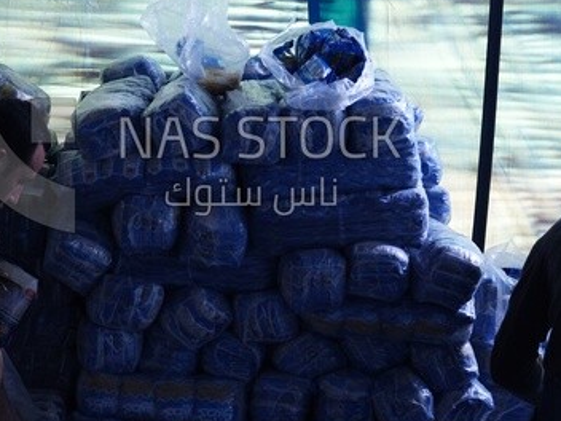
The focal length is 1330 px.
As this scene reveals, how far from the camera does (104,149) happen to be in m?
4.33

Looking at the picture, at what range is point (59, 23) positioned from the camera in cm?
501

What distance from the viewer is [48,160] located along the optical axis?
4.63 meters

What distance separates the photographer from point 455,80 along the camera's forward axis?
16.9ft

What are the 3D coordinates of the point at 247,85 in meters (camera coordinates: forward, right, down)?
(4.60, -0.11, -0.43)

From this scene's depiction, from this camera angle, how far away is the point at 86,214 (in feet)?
14.7

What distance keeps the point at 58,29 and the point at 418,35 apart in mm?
1374

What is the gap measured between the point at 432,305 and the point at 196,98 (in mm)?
1024

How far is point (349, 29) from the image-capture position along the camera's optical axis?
458cm

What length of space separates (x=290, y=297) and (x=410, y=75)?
1.21 meters

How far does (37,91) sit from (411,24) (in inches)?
57.1

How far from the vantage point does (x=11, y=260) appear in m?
4.53

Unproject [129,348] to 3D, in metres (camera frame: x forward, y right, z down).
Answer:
(4.40, -0.50, 0.46)

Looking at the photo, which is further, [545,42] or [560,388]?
[545,42]

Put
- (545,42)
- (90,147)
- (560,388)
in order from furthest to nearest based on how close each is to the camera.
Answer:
(545,42)
(90,147)
(560,388)

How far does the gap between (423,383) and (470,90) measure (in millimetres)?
1308

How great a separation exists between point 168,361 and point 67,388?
0.41 m

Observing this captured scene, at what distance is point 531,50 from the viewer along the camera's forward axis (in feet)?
17.0

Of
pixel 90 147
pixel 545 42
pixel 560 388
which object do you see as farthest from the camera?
pixel 545 42

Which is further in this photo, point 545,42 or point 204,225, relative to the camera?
point 545,42

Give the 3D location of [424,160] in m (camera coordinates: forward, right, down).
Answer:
(4.84, 0.52, -0.18)

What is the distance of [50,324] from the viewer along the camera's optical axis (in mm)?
4527

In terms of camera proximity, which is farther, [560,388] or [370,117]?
[370,117]
